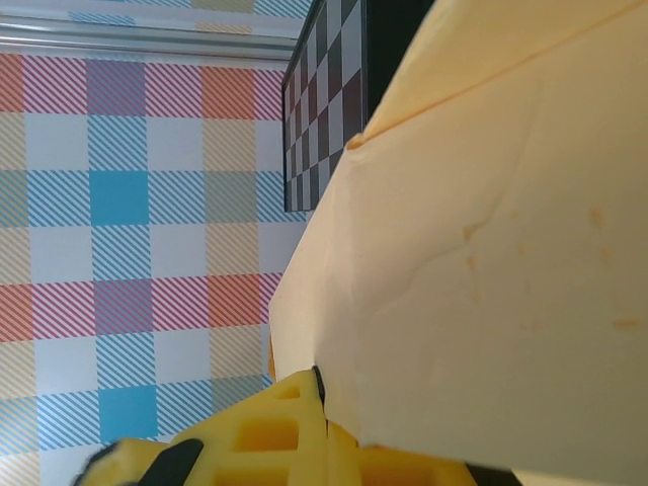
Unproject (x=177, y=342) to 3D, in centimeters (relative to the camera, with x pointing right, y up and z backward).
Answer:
(-23.4, -16.2, -65.5)

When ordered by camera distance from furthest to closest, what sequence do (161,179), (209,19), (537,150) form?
(161,179) → (209,19) → (537,150)

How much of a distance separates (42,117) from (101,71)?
115 mm

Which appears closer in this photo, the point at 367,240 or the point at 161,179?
the point at 367,240

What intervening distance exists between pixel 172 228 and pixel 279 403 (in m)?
0.624

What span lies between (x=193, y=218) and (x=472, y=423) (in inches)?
25.67

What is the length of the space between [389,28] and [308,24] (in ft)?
0.591

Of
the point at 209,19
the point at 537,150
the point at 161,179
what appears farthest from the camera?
the point at 161,179

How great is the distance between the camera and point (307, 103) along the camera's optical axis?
1.281 feet

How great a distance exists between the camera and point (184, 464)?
0.185 feet

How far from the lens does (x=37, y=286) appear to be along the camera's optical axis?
23.97 inches

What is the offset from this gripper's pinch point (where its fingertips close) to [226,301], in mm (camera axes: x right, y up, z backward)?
(-158, -61, -578)

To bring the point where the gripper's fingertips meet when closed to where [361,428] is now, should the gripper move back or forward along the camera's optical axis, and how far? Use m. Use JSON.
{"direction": "back", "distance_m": 0.026}

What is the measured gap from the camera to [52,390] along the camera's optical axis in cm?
61.6

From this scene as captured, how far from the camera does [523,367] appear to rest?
4.5 centimetres

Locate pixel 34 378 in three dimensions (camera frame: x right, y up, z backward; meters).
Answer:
(-0.441, -0.207, -0.611)

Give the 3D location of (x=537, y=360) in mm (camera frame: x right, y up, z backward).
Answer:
(24, -13, -44)

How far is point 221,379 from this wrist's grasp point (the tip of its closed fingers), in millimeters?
632

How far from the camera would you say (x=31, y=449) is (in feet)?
2.008

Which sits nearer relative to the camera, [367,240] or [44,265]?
[367,240]

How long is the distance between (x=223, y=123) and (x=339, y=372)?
653 mm

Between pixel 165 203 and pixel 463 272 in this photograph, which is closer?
pixel 463 272

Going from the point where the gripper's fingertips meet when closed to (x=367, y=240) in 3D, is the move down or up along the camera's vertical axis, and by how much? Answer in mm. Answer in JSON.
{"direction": "up", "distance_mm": 36}

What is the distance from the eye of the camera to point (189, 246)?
657 millimetres

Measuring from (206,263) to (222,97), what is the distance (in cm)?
27.9

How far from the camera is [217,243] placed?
66.6 centimetres

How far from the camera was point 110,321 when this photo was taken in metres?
0.632
